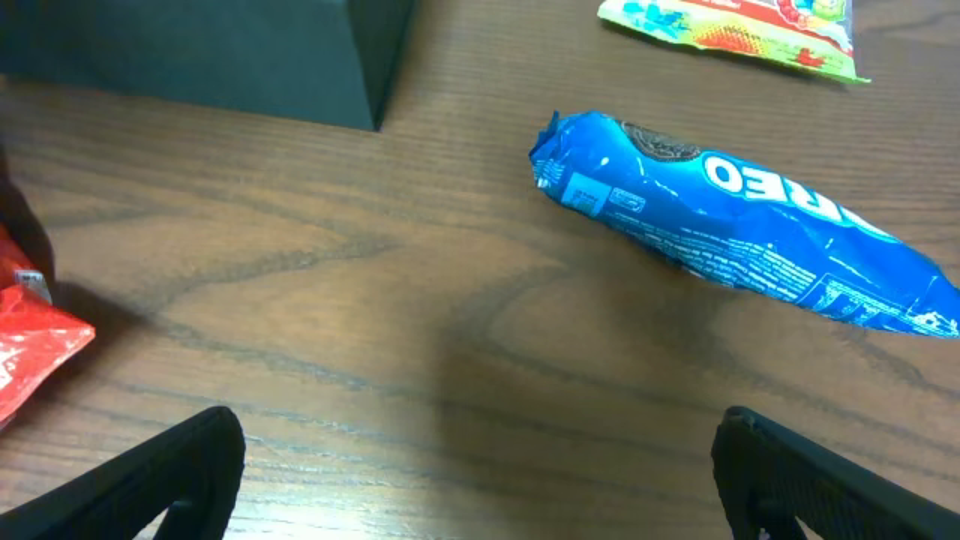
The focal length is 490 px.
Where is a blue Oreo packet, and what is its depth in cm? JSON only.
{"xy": [744, 225], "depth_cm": 19.1}
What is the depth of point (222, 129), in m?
0.24
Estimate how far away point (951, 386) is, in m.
0.21
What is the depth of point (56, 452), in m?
0.18
